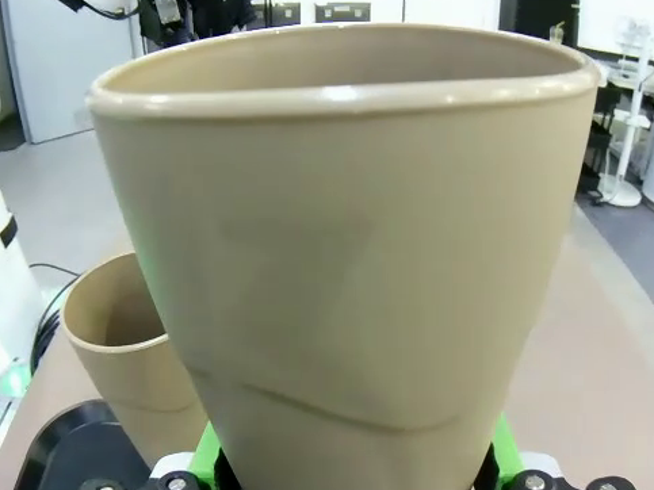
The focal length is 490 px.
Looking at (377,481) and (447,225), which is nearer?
(447,225)

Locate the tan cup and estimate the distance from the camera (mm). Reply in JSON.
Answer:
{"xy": [344, 249], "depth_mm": 61}

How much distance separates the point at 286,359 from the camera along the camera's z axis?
0.234 feet

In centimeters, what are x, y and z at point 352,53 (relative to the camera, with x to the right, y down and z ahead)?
(0.6, -4.7, 11.5)

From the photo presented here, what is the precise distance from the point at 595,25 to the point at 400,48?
272.5 centimetres

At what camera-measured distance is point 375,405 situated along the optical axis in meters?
0.08

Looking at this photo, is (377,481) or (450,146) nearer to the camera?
(450,146)

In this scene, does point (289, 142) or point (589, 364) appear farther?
point (589, 364)

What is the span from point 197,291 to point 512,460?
0.289 ft

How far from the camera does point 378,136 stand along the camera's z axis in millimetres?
54

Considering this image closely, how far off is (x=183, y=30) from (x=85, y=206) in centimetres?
246.9

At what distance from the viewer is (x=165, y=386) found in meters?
0.22

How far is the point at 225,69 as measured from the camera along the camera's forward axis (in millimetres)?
104

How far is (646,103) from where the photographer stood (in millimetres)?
2483

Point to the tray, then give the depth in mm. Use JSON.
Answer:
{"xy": [33, 464], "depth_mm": 304}

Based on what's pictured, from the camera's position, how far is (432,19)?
3.53 metres

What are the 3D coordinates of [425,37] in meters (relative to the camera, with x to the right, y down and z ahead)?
(0.023, -0.050, 0.108)

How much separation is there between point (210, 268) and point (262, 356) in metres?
0.02

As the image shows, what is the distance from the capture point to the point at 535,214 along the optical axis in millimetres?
64
